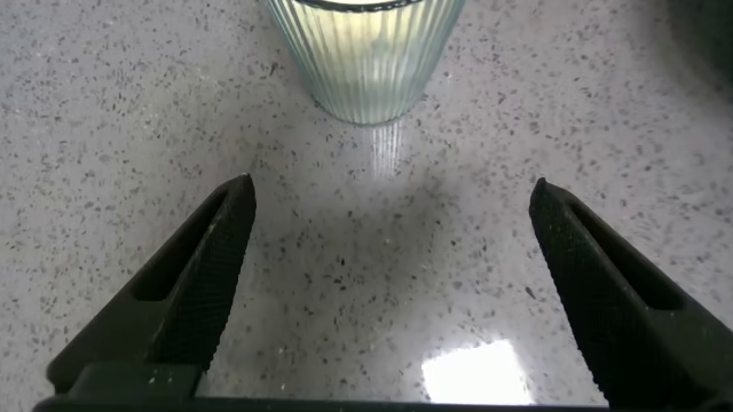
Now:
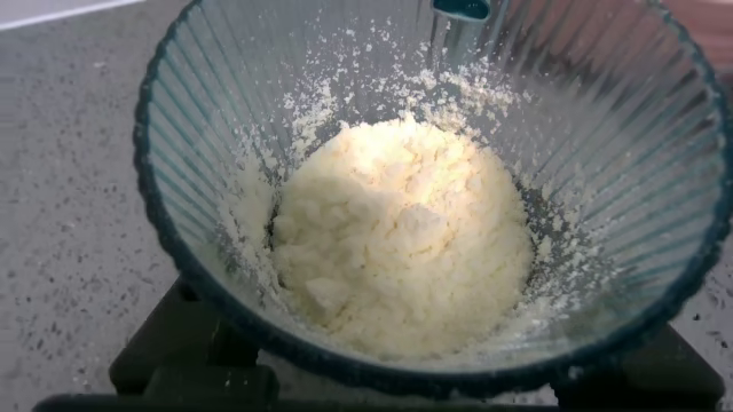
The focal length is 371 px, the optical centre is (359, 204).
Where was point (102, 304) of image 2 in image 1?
[151, 80]
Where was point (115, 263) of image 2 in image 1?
[153, 51]
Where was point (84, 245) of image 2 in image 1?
[125, 38]
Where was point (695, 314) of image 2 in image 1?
[577, 77]
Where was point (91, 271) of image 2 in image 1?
[136, 57]
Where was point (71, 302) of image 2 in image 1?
[127, 79]
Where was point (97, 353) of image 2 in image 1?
[156, 111]
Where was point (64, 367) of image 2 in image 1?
[135, 121]
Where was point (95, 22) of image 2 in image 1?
out of view
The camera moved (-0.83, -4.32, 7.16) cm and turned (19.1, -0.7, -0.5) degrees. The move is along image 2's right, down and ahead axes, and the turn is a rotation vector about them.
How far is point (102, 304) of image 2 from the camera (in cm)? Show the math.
Same point in image 1: (151, 80)
Lens distortion: small
Without the rotation = (151, 80) rotated by (-19.1, 0.7, 0.5) degrees = (168, 207)
Disparity in y = 207 - 304 = -97 px
Pixels from centre = 207 - 204 = 3 px
Depth = (focal length · move down - pixels from centre · move ahead) / disparity = (371 · (-4.32) - 3 · 7.16) / (-97) = (-1602.72 - 21.48) / (-97) = -1624.2 / (-97) = 16.7 cm
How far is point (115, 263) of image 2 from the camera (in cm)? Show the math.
Same point in image 1: (153, 51)
Lens distortion: small
Without the rotation = (153, 51) rotated by (-19.1, 0.7, 0.5) degrees = (175, 181)
Disparity in y = 181 - 263 = -82 px
Pixels from centre = 181 - 204 = -23 px
Depth = (focal length · move down - pixels from centre · move ahead) / disparity = (371 · (-4.32) - (-23) · 7.16) / (-82) = (-1602.72 - (-164.68)) / (-82) = -1438.04 / (-82) = 17.5 cm
